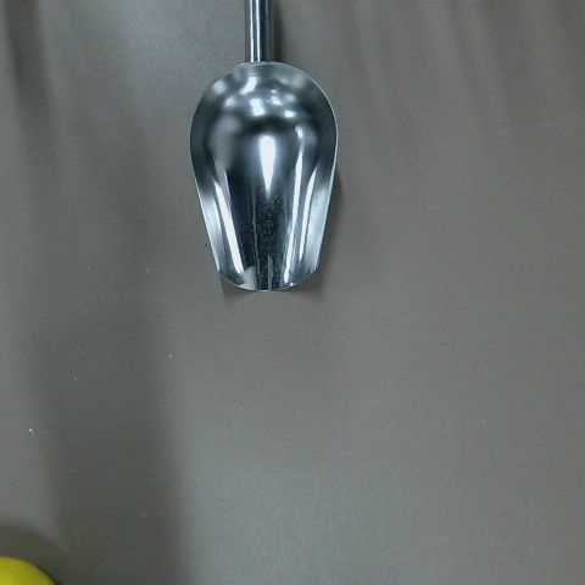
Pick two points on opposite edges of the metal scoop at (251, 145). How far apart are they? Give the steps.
True size ≈ 9.5 cm
Endpoints: (190, 145), (336, 145)
Size in pixels = 336 − 190 = 146 px
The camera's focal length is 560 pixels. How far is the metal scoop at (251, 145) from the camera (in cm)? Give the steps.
Depth = focal length × true size / size in pixels = 560 × 9.5 / 146 = 36.4 cm
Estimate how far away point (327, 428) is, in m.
0.390
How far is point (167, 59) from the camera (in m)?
0.415
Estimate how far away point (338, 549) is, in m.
0.384
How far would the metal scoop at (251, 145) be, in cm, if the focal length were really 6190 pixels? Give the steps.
Depth = focal length × true size / size in pixels = 6190 × 9.5 / 146 = 402.8 cm
